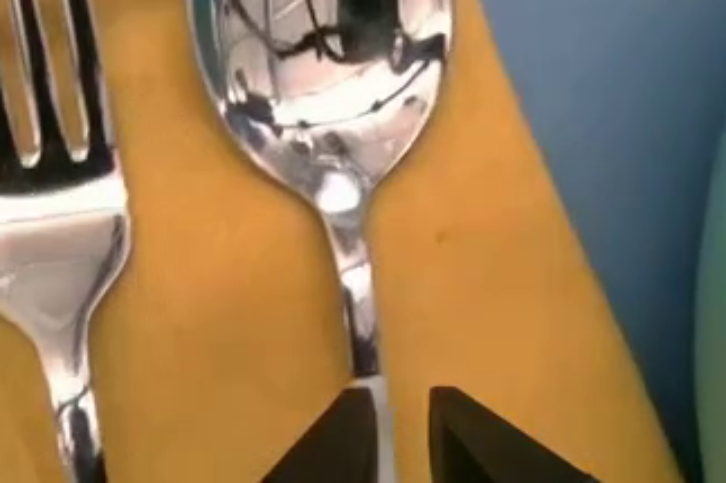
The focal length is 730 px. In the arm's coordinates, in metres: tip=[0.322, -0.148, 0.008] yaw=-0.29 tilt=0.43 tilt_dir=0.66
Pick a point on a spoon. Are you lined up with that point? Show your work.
Spoon: pixel (327, 28)
Spot straight below the gripper: (374, 401)
Offset right in the image ≈ -0.009 m
Offset up in the image ≈ 0.059 m
Image right, in the arm's axes = (cos(yaw), sin(yaw)) = (cos(-0.29), sin(-0.29)) = (0.958, -0.286)
Image up, in the arm's axes = (-sin(yaw), cos(yaw)) = (0.286, 0.958)
Move = offset right × image right + offset up × image up = -0.009 × (0.958, -0.286) + 0.059 × (0.286, 0.958) = (0.008, 0.059) m
Goal = tip + move = (0.322, -0.148) + (0.008, 0.059) = (0.330, -0.089) m
Distance to move = √(0.008² + 0.059²) = 0.060 m
Lined up (within 0.02 m)? 0.060 ≥ 0.02, so no
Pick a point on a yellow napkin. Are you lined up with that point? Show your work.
Yellow napkin: pixel (210, 322)
Spot straight below the gripper: (374, 401)
Offset right in the image ≈ -0.027 m
Offset up in the image ≈ 0.013 m
Image right, in the arm's axes = (cos(yaw), sin(yaw)) = (cos(-0.29), sin(-0.29)) = (0.958, -0.286)
Image up, in the arm's axes = (-sin(yaw), cos(yaw)) = (0.286, 0.958)
Move = offset right × image right + offset up × image up = -0.027 × (0.958, -0.286) + 0.013 × (0.286, 0.958) = (-0.022, 0.020) m
Goal = tip + move = (0.322, -0.148) + (-0.022, 0.020) = (0.300, -0.128) m
Distance to move = √((-0.022)² + 0.020²) = 0.030 m
Lined up (within 0.02 m)? 0.030 ≥ 0.02, so no
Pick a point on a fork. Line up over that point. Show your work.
Fork: pixel (19, 165)
Spot straight below the gripper: (374, 401)
Offset right in the image ≈ -0.054 m
Offset up in the image ≈ 0.037 m
Image right, in the arm's axes = (cos(yaw), sin(yaw)) = (cos(-0.29), sin(-0.29)) = (0.958, -0.286)
Image up, in the arm's axes = (-sin(yaw), cos(yaw)) = (0.286, 0.958)
Move = offset right × image right + offset up × image up = -0.054 × (0.958, -0.286) + 0.037 × (0.286, 0.958) = (-0.041, 0.051) m
Goal = tip + move = (0.322, -0.148) + (-0.041, 0.051) = (0.281, -0.097) m
Distance to move = √((-0.041)² + 0.051²) = 0.065 m
Lined up before moving (within 0.02 m)? 0.065 ≥ 0.02, so no
